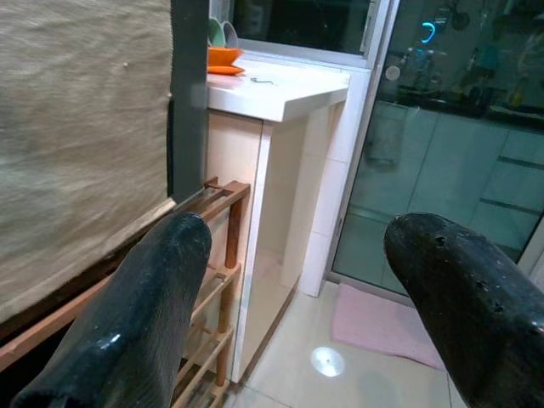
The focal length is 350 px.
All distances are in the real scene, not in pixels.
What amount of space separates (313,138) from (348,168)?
24.4cm

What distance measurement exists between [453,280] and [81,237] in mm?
330

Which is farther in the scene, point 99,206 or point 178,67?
point 178,67

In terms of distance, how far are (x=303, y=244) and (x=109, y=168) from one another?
0.871m

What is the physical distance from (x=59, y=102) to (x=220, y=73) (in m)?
0.592

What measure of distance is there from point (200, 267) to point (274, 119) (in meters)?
0.516

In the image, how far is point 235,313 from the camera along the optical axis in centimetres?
78.0

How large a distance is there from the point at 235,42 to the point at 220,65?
146mm

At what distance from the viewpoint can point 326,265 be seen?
1248 millimetres

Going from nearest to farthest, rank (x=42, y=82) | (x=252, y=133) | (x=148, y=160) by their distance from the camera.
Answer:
(x=42, y=82) → (x=148, y=160) → (x=252, y=133)

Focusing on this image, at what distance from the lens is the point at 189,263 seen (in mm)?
85

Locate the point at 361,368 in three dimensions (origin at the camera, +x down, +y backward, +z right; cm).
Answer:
(52.8, -103.3, 28.1)

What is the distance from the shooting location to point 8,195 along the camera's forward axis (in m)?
0.250

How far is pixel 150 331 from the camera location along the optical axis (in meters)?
0.060

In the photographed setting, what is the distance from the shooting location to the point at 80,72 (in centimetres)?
28.0

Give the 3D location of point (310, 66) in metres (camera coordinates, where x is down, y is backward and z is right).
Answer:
(-0.390, -1.014, 0.121)

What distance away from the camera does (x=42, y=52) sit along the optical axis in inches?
9.77

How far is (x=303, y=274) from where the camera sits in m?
1.276

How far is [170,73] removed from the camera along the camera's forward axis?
0.386 m

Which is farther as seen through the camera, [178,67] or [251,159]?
[251,159]

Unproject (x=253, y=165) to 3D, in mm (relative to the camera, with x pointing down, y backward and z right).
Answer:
(-61, -649, -32)

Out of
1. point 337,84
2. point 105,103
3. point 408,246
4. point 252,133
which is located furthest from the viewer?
point 337,84

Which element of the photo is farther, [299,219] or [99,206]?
[299,219]
